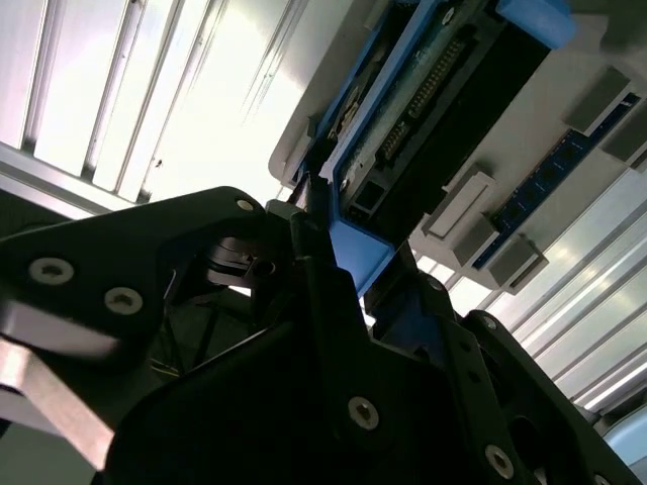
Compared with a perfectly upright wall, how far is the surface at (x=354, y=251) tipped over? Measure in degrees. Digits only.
84

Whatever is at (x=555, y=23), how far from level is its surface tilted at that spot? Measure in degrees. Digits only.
14

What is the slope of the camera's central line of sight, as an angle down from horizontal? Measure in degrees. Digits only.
59

